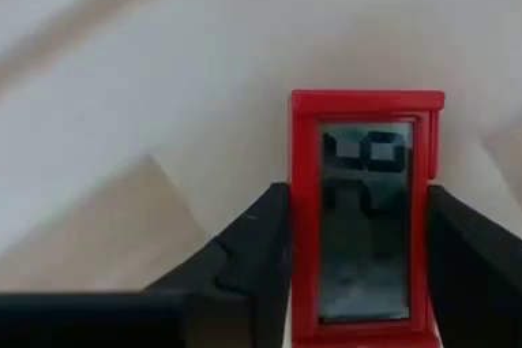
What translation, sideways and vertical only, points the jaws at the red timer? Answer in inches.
Move 0.0 in to the right and 0.7 in up.
